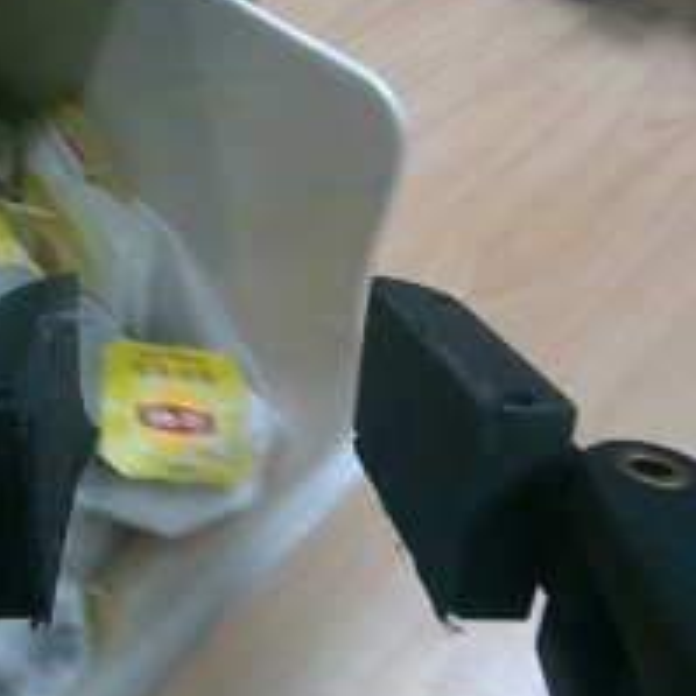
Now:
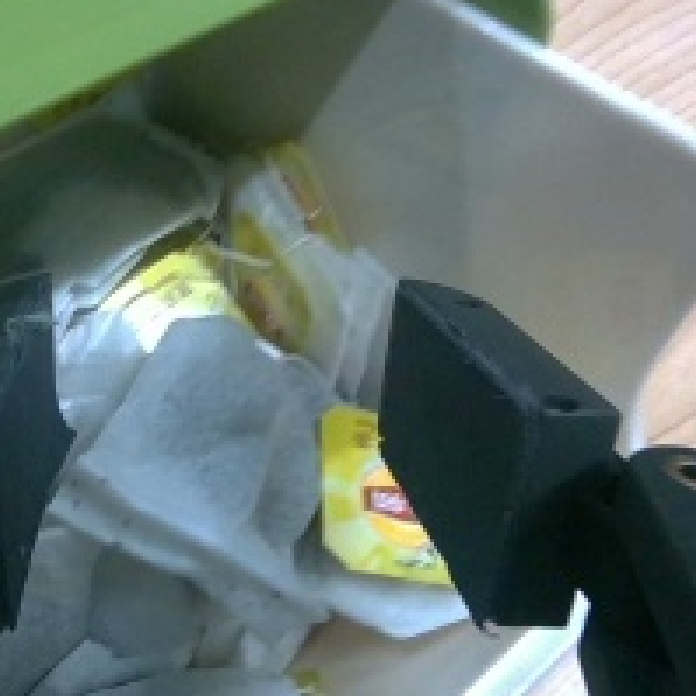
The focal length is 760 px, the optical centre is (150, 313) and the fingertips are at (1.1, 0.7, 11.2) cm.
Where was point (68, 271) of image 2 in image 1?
out of view
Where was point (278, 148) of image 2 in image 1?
[58, 111]
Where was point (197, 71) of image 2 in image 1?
out of view
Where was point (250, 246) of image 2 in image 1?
[40, 201]
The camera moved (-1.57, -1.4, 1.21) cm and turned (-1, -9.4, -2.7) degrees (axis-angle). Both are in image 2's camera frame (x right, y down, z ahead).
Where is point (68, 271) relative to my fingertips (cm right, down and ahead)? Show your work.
In image 1: out of view, so can't triangulate
Depth by eye ≈ 15.0 cm
Right of the camera = (x − centre x) × depth ÷ focal length = (68 − 150) × 15.0 ÷ 760 = -1.6 cm
Down from the camera = (y − centre y) × depth ÷ focal length = (271 − 313) × 15.0 ÷ 760 = -0.8 cm
Offset = (right, down, depth) − fingertips = (-1.6, -0.8, 15.0) − (1.1, 0.7, 11.2) = (-2.7, -1.5, 3.8) cm
Would the fingertips close on that exact spot? no
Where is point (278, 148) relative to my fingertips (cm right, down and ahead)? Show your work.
In image 1: (58, 111)
Lens distortion: small
With the camera's turn undone = (58, 111) rotated by (1, 9.4, 2.7) degrees = (193, 97)
Parallax in x = 193 − 278 = -85 px
Pixels from centre = 193 − 150 = 43 px
Depth = (focal length × move right − pixels from centre × move ahead) ÷ parallax = (760 × (-1.57) − 43 × 1.21) ÷ (-85) = (-1193.2 − 52.03) ÷ (-85) = -1245.23 ÷ (-85) = 14.6 cm
Right of the camera = (x − centre x) × depth ÷ focal length = (278 − 150) × 14.6 ÷ 760 = 2.5 cm
Down from the camera = (y − centre y) × depth ÷ focal length = (148 − 313) × 14.6 ÷ 760 = -3.2 cm
Offset = (right, down, depth) − fingertips = (2.5, -3.2, 14.6) − (1.1, 0.7, 11.2) = (1.4, -3.9, 3.4) cm
Would the fingertips close on that exact spot? no
